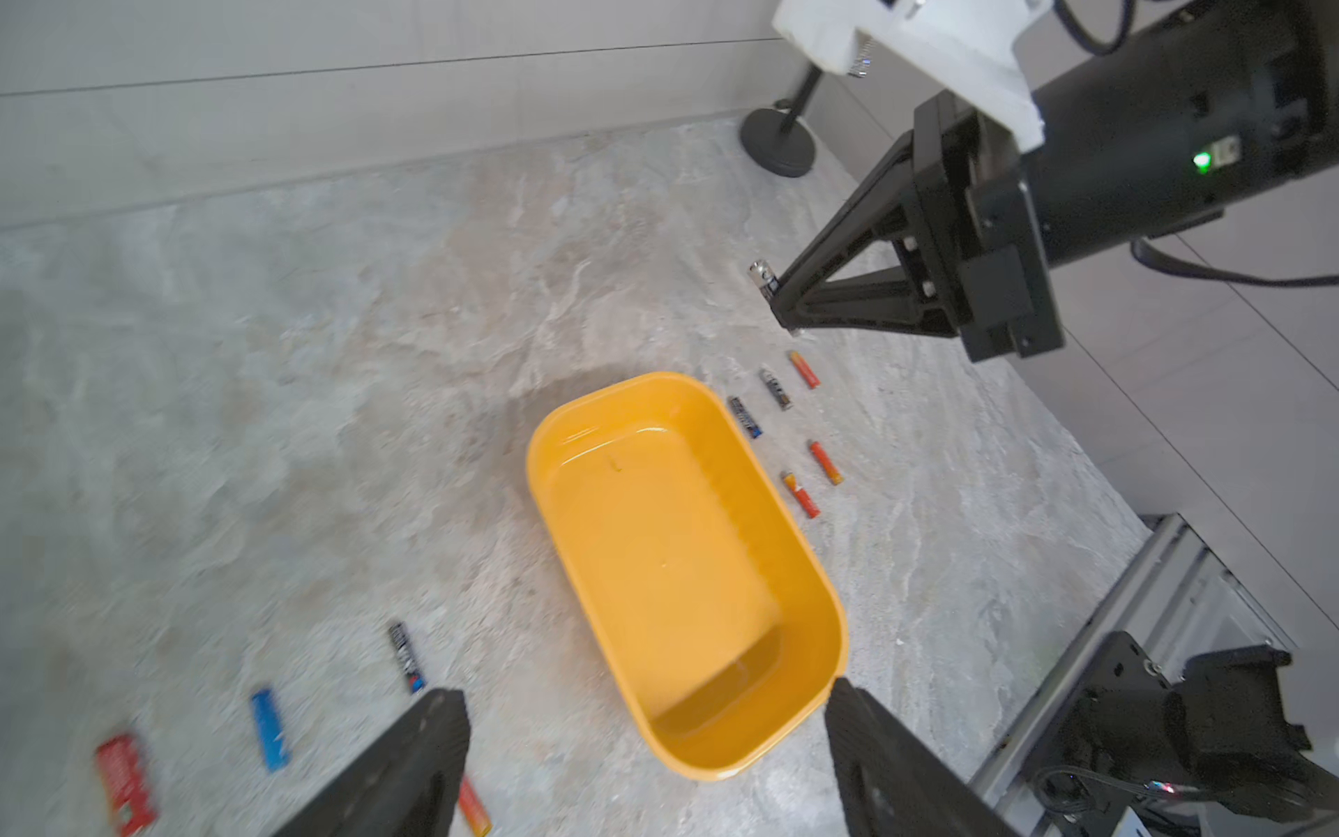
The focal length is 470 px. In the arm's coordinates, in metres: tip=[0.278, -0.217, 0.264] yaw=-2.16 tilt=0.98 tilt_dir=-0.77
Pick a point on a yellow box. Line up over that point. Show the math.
Yellow box: pixel (699, 579)
Spot straight below the gripper: (553, 701)
Error right in the picture ≈ 0.106 m
Error up in the picture ≈ 0.078 m
Picture right, in the arm's axes = (cos(yaw), sin(yaw)) = (cos(-2.16), sin(-2.16)) = (-0.556, -0.831)
Picture up, in the arm's axes = (-sin(yaw), cos(yaw)) = (0.831, -0.556)
Move = error right × picture right + error up × picture up = 0.106 × (-0.556, -0.831) + 0.078 × (0.831, -0.556) = (0.006, -0.131) m
New position = tip + move = (0.278, -0.217) + (0.006, -0.131) = (0.284, -0.348) m
Length of the move = √(0.006² + (-0.131)²) = 0.131 m
Lined up already (within 0.02 m)? 0.131 ≥ 0.02, so no
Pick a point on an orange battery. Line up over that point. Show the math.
Orange battery: pixel (811, 510)
Spot straight below the gripper: (553, 701)
Error right in the picture ≈ 0.213 m
Error up in the picture ≈ 0.140 m
Picture right, in the arm's axes = (cos(yaw), sin(yaw)) = (cos(-2.16), sin(-2.16)) = (-0.556, -0.831)
Picture up, in the arm's axes = (-sin(yaw), cos(yaw)) = (0.831, -0.556)
Move = error right × picture right + error up × picture up = 0.213 × (-0.556, -0.831) + 0.140 × (0.831, -0.556) = (-0.002, -0.255) m
New position = tip + move = (0.278, -0.217) + (-0.002, -0.255) = (0.276, -0.472) m
Length of the move = √((-0.002)² + (-0.255)²) = 0.255 m
Lined up already (within 0.02 m)? 0.255 ≥ 0.02, so no
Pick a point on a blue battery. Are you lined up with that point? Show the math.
Blue battery: pixel (262, 702)
Spot straight below the gripper: (553, 701)
Error right in the picture ≈ -0.166 m
Error up in the picture ≈ 0.000 m
Picture right, in the arm's axes = (cos(yaw), sin(yaw)) = (cos(-2.16), sin(-2.16)) = (-0.556, -0.831)
Picture up, in the arm's axes = (-sin(yaw), cos(yaw)) = (0.831, -0.556)
Move = error right × picture right + error up × picture up = -0.166 × (-0.556, -0.831) + 0.000 × (0.831, -0.556) = (0.092, 0.138) m
New position = tip + move = (0.278, -0.217) + (0.092, 0.138) = (0.370, -0.079) m
Length of the move = √(0.092² + 0.138²) = 0.166 m
Lined up (within 0.02 m)? 0.166 ≥ 0.02, so no
